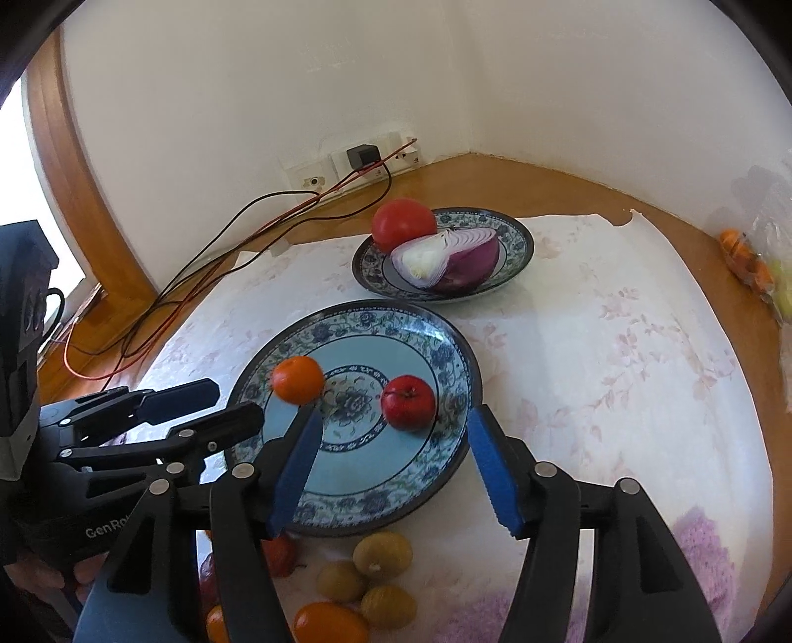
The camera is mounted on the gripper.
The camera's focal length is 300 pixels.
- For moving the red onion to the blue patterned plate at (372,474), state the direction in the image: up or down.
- Down
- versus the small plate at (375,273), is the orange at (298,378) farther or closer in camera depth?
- Closer
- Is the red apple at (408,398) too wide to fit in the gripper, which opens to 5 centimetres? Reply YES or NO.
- NO
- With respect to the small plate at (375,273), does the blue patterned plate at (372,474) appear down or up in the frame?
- Down
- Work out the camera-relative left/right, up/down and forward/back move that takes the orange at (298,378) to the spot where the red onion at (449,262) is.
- Right: 9.8 centimetres / up: 7.6 centimetres / forward: 1.0 centimetres
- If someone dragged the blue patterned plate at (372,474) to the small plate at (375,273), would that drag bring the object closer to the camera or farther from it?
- Farther
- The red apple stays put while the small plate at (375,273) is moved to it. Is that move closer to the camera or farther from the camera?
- Closer
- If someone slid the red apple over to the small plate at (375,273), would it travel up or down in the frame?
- Up
